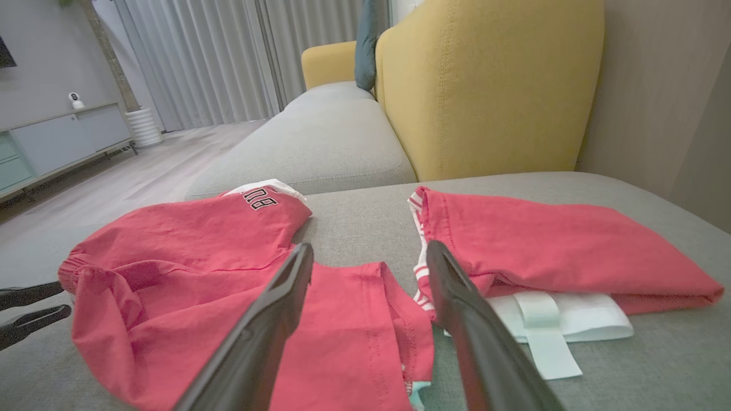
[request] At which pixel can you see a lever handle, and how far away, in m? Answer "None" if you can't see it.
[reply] None
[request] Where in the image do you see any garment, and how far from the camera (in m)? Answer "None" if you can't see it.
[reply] (188,257), 0.27 m
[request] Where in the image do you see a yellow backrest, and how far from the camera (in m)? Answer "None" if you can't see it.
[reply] (485,85), 0.48 m
